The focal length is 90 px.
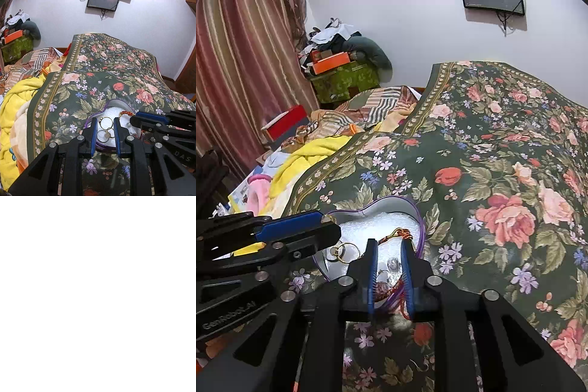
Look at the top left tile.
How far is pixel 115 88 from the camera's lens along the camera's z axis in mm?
230

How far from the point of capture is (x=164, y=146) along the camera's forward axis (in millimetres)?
64

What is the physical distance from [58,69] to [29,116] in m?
0.30

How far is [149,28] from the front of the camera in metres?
1.01

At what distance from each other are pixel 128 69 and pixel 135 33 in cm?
123.1

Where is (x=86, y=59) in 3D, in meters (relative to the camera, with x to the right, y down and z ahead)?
(-0.060, -0.196, 0.438)

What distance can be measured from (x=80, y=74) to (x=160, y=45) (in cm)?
175.8

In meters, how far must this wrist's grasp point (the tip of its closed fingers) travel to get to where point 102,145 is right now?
0.04

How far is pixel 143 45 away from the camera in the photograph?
1.26 metres

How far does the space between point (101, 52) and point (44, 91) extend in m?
0.45

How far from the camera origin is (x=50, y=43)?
1178 millimetres

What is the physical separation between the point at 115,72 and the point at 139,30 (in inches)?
52.33

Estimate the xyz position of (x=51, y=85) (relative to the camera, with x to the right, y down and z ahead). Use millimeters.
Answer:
(-127, -33, 225)

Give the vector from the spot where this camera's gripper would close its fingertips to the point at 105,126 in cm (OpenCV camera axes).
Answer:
(0.0, 1.4, 2.1)

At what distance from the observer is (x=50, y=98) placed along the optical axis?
0.630ft

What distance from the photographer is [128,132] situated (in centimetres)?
8.7

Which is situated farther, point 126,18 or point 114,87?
point 126,18

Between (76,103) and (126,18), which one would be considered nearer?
(76,103)

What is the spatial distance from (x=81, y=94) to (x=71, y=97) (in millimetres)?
22

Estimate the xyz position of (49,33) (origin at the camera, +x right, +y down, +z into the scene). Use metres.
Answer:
(-0.797, -0.991, 1.036)

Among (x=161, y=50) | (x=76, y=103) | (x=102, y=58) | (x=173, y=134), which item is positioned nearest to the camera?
(x=173, y=134)

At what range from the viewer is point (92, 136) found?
83 mm

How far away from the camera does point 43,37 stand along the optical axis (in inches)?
41.77

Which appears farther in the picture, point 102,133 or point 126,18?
point 126,18

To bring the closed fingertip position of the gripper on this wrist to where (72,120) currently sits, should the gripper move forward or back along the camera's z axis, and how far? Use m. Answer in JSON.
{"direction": "forward", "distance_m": 0.035}

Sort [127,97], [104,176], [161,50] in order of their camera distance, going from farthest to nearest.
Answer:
[161,50]
[127,97]
[104,176]

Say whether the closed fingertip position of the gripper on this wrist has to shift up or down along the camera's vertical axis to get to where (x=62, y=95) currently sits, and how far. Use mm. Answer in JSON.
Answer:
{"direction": "up", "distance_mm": 39}
